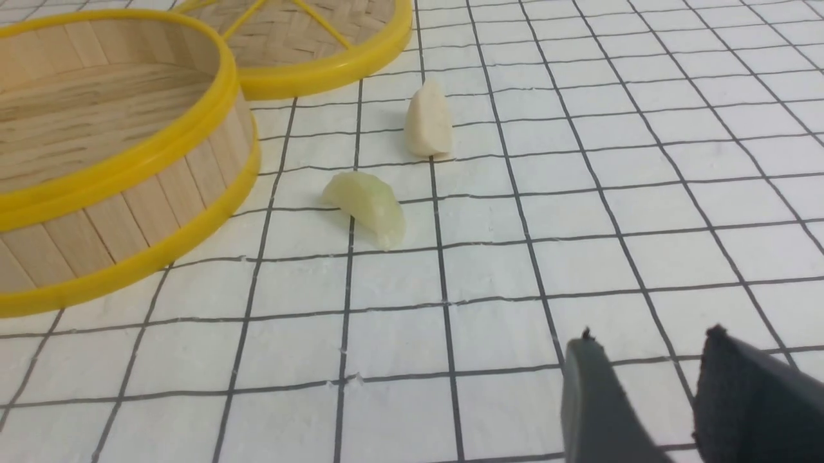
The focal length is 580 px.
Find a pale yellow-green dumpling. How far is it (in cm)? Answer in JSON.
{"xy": [356, 191], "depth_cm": 32.2}
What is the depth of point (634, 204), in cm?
33.1
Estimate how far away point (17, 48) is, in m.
0.403
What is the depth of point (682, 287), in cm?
28.5
